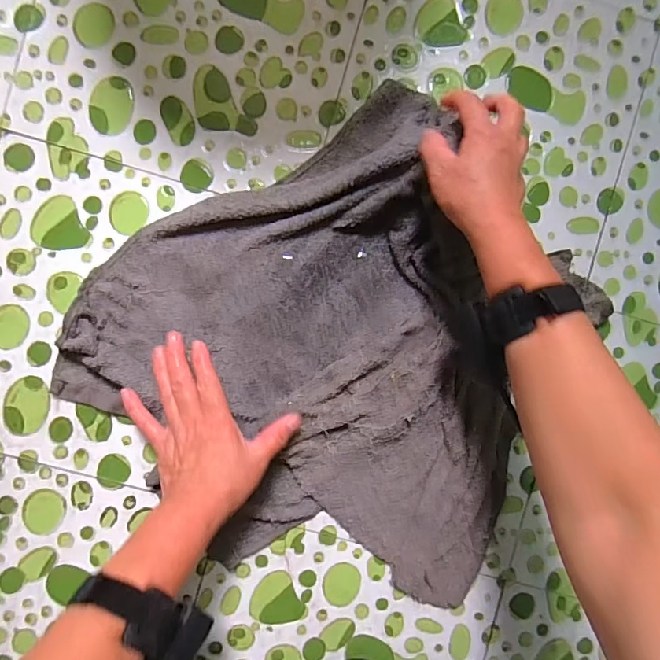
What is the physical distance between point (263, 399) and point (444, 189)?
0.253 m

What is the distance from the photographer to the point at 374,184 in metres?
0.437

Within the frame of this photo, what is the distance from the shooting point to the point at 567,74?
1.520 ft

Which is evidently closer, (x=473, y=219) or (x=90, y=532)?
(x=473, y=219)

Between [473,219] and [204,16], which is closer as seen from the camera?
[473,219]

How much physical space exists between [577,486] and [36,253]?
1.639 feet

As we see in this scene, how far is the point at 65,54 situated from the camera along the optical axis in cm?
45.9

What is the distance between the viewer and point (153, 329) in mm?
447

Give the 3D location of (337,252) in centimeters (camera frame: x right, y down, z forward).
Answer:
(0.8, -7.6, 45.8)

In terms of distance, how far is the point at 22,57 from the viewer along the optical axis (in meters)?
0.458

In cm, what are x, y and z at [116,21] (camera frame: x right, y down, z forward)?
(-20.4, -29.5, 45.9)

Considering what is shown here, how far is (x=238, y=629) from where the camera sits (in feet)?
1.451

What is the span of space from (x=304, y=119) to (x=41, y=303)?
31.2 centimetres

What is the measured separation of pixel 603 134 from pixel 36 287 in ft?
1.925

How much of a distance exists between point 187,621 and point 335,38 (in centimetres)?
53.1

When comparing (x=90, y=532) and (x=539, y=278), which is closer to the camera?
(x=539, y=278)

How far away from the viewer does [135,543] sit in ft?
1.069

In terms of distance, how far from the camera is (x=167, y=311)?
0.450m

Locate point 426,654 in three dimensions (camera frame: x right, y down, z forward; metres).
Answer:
(0.099, 0.332, 0.449)

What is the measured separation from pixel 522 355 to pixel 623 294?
0.784 ft

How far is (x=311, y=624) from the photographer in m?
0.445
